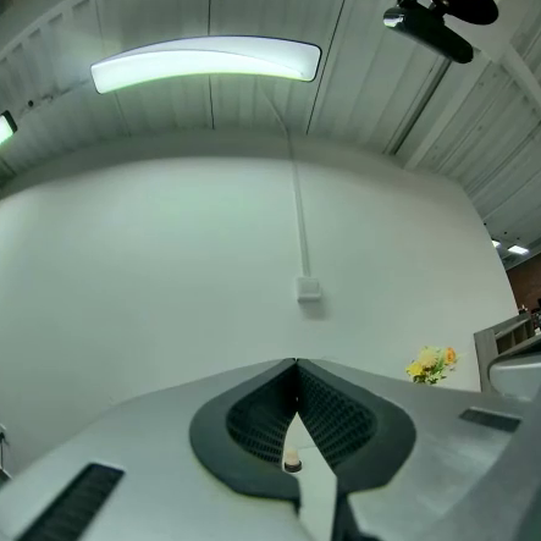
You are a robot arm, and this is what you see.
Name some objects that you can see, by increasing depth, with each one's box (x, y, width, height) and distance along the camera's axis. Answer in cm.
- yellow flower bouquet: [405, 347, 52, 38]; 42.3 cm
- white electrical box: [297, 277, 24, 26]; 69.4 cm

